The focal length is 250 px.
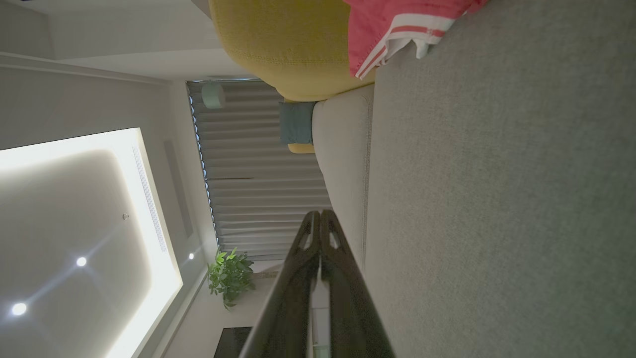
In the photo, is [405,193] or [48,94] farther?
[48,94]

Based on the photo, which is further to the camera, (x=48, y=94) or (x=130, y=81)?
(x=130, y=81)

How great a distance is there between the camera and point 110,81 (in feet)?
7.808

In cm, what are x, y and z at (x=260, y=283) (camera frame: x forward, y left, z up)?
(386.7, 92.2, -134.2)

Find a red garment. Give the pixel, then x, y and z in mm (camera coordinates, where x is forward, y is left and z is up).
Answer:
(392, 24), at (190, -58, 137)

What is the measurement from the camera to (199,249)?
13.909 feet

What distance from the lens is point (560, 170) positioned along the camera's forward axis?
0.352 feet

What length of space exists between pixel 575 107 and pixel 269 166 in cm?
392.9

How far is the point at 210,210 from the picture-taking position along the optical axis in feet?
13.428

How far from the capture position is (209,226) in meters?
4.194

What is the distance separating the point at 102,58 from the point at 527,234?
2533mm

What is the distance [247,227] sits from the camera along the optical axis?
4.275 m

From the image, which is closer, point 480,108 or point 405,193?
point 480,108

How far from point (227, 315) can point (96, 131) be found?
2618mm

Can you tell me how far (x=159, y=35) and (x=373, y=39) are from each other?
1.974m

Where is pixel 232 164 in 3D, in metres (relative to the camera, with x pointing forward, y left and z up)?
(3.869, 1.354, 0.546)

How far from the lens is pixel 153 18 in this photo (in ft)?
5.063

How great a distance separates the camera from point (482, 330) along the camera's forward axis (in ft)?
0.522
